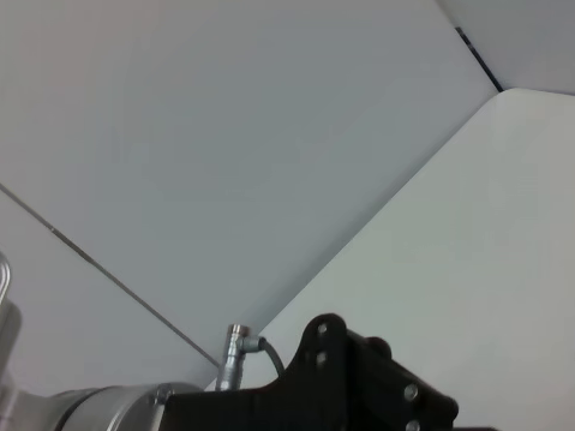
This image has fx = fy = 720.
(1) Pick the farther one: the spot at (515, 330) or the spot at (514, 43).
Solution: spot at (514, 43)
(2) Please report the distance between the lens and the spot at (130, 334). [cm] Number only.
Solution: 68.8
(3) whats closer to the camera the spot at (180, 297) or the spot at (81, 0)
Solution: spot at (81, 0)
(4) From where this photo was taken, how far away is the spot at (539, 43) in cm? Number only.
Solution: 64.6
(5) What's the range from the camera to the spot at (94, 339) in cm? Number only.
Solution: 67.7
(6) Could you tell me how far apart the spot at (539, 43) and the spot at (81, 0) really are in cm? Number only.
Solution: 39.3
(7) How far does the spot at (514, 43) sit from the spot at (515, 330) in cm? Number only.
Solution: 30.7
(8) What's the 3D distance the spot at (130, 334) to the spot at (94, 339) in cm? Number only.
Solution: 3.2
